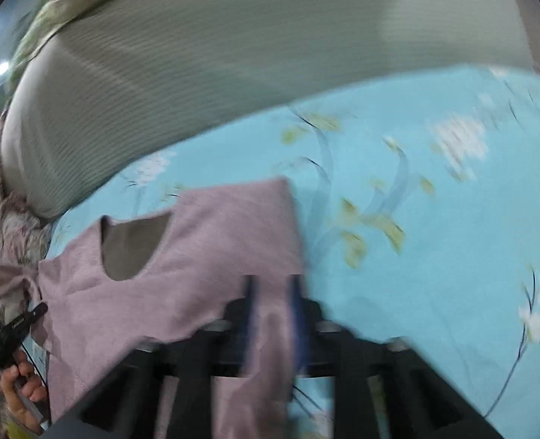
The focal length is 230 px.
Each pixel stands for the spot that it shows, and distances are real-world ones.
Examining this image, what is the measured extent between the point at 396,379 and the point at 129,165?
437 millimetres

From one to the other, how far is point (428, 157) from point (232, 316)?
18.9 centimetres

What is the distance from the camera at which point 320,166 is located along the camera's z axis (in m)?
0.20

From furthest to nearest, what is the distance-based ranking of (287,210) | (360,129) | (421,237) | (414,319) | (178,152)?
(178,152)
(360,129)
(287,210)
(421,237)
(414,319)

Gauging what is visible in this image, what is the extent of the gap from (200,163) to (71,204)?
1.394 feet

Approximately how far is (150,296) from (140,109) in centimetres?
26.9

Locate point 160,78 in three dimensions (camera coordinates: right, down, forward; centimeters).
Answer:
(-15.1, -19.6, 25.5)

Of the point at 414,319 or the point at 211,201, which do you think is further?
the point at 211,201

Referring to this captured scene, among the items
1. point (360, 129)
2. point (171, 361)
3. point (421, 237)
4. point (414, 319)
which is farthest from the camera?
point (360, 129)

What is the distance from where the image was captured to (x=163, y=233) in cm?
24.5

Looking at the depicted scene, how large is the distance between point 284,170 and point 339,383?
19.2 centimetres

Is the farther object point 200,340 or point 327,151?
point 327,151

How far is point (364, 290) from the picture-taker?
0.446 feet

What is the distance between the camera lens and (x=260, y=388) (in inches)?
4.56

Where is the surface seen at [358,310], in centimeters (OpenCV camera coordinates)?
(5.6, 5.7, 13.1)

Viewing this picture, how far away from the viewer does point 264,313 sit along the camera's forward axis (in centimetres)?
14.4

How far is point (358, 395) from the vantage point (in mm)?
47

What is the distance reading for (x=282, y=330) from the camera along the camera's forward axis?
0.14 m

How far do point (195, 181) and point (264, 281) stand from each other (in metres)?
0.17

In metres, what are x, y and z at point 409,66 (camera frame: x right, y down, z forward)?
(0.195, -0.216, 0.231)

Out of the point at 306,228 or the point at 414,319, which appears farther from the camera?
the point at 306,228

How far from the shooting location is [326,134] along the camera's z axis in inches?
8.75

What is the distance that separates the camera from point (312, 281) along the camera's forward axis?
155mm
